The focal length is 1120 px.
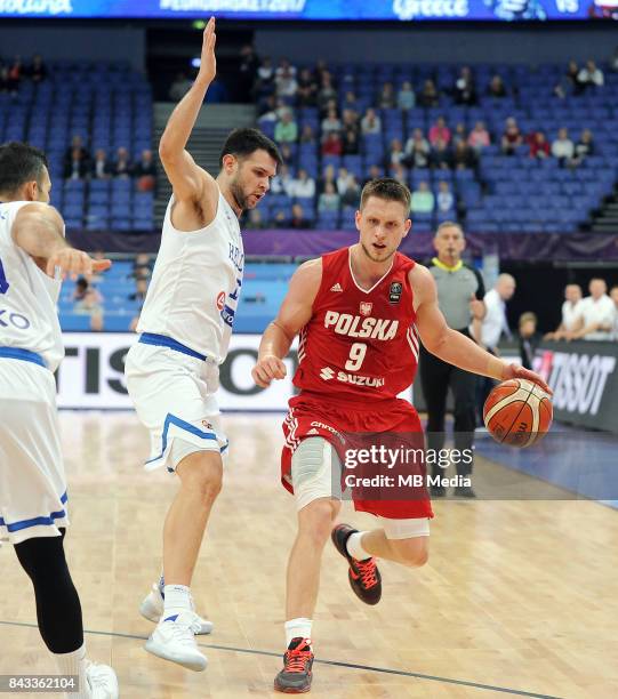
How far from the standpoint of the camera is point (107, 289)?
18453 millimetres

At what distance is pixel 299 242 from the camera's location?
18328 mm

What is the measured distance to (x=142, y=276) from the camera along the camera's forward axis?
694 inches

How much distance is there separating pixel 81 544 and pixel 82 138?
17.7 m

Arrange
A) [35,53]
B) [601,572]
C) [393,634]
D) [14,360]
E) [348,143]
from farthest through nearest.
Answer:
[35,53] > [348,143] > [601,572] > [393,634] > [14,360]

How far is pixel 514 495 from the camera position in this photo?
8812mm

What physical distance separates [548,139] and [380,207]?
64.6 ft

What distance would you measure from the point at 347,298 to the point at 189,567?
1246mm

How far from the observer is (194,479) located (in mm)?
4203

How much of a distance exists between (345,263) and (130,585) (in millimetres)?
2000

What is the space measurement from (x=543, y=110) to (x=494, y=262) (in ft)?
22.6

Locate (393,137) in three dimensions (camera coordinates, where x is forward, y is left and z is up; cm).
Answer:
(2305, -174, 437)

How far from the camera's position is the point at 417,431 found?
15.5ft

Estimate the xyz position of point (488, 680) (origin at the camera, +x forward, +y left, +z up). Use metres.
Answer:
(3.94, -0.63, -1.17)

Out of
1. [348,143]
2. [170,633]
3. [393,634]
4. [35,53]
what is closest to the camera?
[170,633]

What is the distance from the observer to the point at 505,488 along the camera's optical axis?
901 cm

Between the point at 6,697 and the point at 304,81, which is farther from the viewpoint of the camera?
the point at 304,81

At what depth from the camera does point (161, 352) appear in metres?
4.49

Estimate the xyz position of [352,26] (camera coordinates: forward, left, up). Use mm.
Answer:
(25938, -1008, 7497)

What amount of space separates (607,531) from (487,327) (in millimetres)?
4976

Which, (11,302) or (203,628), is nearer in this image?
(11,302)

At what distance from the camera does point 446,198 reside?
2047cm
